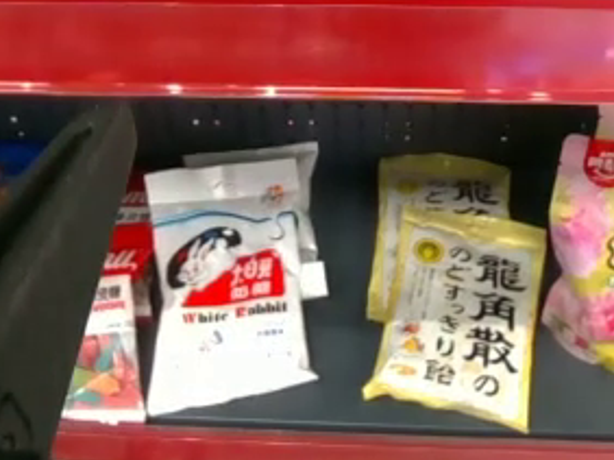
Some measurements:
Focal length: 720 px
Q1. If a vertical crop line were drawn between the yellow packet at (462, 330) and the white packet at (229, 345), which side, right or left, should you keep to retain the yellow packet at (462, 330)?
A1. Right

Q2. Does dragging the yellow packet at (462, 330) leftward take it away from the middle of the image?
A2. No

